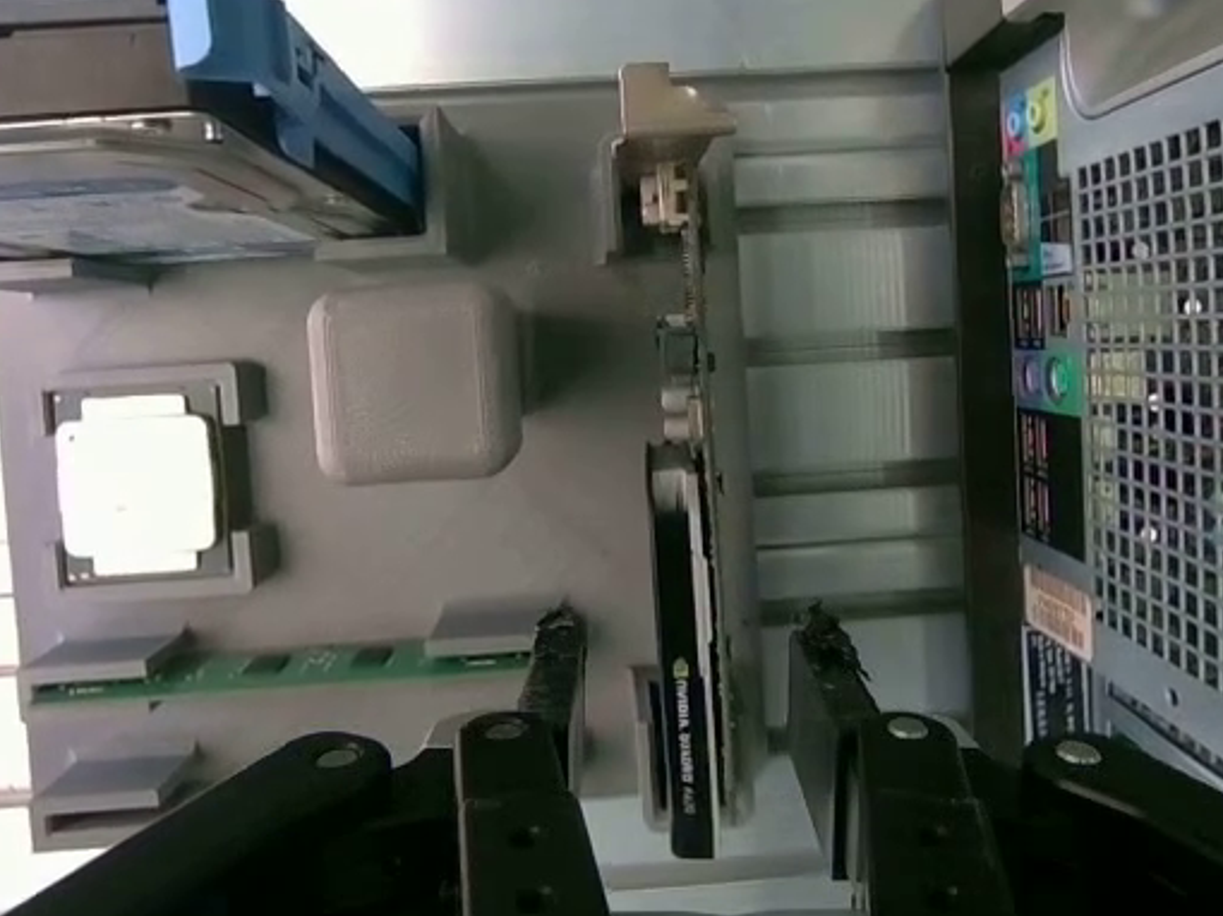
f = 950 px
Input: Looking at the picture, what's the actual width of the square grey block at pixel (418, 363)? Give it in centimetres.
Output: It measures about 3 cm.
